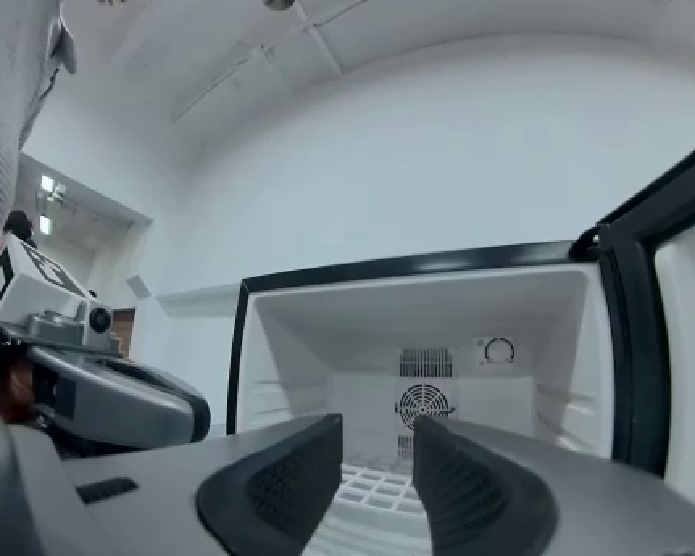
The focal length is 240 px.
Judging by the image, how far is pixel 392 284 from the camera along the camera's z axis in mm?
227

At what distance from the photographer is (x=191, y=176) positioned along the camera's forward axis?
7.161ft

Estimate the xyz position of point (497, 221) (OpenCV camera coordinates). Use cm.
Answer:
(53.4, -21.3, 77.5)

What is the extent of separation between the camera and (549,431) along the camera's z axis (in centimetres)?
20.1

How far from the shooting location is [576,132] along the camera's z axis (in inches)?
27.56

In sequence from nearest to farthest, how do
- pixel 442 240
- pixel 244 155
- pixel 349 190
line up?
pixel 442 240 < pixel 349 190 < pixel 244 155

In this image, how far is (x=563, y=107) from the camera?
29.61 inches

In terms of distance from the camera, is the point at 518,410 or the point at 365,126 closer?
the point at 518,410

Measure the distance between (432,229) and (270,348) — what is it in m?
0.761

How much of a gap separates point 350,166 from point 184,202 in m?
1.799

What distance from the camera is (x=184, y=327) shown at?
1.514 meters

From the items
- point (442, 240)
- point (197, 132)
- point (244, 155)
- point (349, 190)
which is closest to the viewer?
point (442, 240)

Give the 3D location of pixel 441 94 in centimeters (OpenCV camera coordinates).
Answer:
(46.7, -99.1, 108.2)

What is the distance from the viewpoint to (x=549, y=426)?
0.671ft

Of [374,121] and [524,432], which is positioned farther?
[374,121]

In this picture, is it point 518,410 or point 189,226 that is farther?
point 189,226

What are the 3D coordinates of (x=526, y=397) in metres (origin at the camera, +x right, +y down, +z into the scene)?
(0.268, 0.178, 0.283)

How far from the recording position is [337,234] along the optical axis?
1073 mm

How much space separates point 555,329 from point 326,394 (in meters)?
0.377

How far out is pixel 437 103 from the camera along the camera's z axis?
1.067 metres

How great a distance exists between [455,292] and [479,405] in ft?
0.736

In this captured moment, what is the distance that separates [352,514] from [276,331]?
247 millimetres

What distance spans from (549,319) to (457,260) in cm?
15.7
